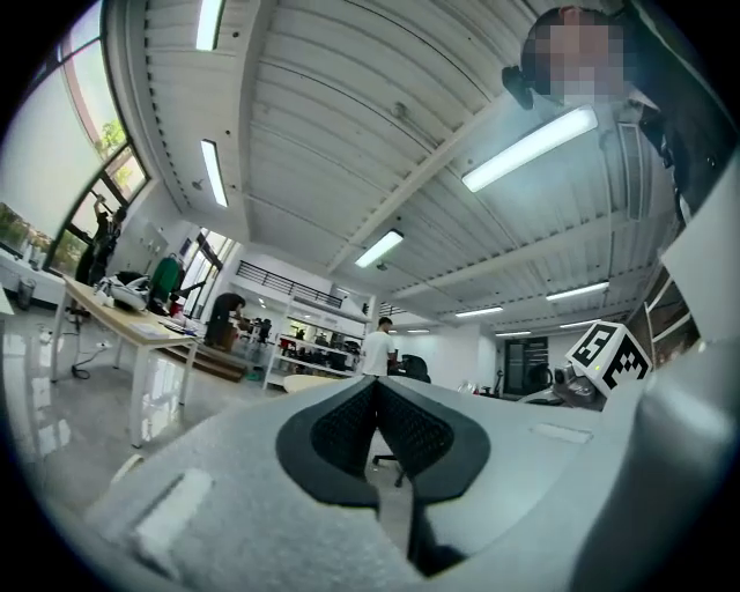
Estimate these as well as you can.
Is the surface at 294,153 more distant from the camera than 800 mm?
yep

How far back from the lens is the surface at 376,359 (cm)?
239.7 cm

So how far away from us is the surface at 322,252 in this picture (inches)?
140.7 in

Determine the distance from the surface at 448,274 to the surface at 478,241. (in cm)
108.5 cm

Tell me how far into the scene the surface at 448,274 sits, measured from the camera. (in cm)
329.5 cm

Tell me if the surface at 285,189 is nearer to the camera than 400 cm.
yep

